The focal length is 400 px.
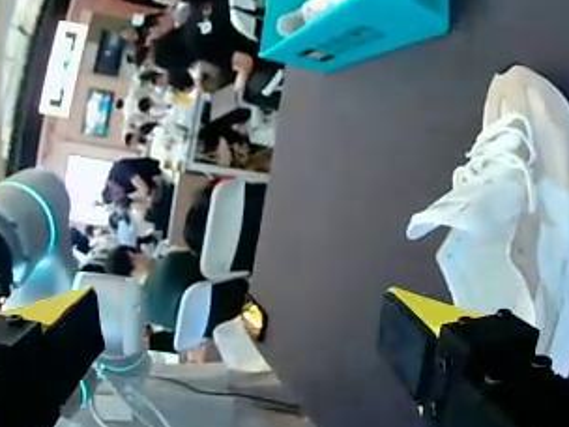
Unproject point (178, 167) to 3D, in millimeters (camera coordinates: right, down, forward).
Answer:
(-750, -319, 2721)

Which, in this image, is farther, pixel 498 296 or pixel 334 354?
pixel 334 354

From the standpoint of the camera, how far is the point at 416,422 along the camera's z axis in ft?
1.409

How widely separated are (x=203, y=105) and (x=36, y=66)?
5.081 m

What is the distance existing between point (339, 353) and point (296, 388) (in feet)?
0.568

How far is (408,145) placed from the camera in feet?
1.699

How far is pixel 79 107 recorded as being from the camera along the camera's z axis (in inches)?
230.37

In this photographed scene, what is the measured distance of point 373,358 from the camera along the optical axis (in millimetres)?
535

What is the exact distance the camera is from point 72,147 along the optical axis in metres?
5.944

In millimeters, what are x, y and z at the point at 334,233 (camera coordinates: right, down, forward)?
(86, 35, 682)

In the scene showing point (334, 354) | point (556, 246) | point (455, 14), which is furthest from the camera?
point (334, 354)

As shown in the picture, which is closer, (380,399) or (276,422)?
(380,399)

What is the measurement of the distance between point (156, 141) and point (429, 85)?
2772mm

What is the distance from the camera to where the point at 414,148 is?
50.6 cm

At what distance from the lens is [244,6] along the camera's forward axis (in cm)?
172.4

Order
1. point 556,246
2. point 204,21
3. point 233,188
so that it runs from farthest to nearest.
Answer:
point 204,21
point 233,188
point 556,246

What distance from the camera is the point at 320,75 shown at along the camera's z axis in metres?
0.784

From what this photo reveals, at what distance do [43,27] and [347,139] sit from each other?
275.67 inches

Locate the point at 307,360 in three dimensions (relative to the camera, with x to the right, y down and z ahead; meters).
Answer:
(0.048, 0.277, 0.706)

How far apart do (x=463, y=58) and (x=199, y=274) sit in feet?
5.189

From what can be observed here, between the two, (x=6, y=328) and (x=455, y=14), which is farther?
(x=455, y=14)

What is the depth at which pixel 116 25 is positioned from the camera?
5.717m

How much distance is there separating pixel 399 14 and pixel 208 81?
2.262 metres
